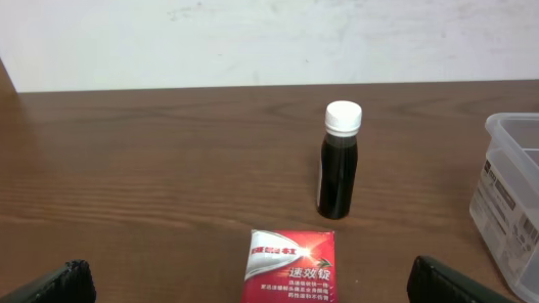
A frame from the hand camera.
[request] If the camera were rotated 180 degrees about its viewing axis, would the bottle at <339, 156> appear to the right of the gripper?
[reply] No
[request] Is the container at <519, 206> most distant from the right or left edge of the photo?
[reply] Left
